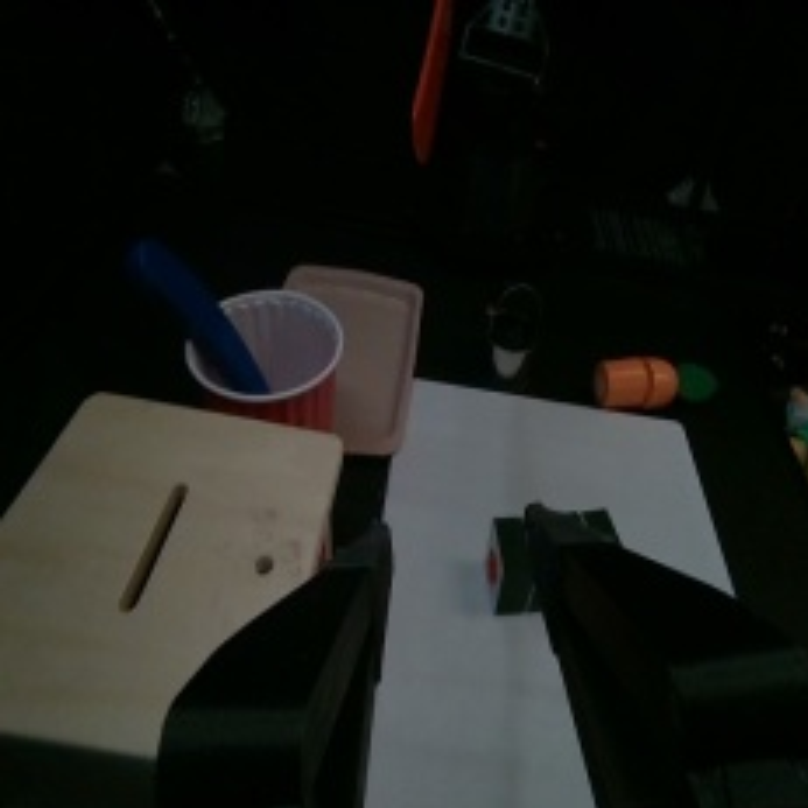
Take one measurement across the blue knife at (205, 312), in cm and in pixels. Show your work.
Actual size: about 2.5 cm
Edges: (187, 328), (219, 302)
Size in pixels = sqrt((219 - 187)^2 + (328 - 302)^2) = 41 px
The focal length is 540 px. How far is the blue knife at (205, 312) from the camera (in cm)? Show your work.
Depth = focal length * actual size / size in pixels = 540 * 2.5 / 41 = 32.9 cm
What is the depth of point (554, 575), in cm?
11.7
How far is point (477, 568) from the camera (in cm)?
40.6
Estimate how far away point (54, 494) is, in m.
0.269
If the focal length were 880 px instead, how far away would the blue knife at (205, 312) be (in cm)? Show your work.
Depth = focal length * actual size / size in pixels = 880 * 2.5 / 41 = 53.7 cm
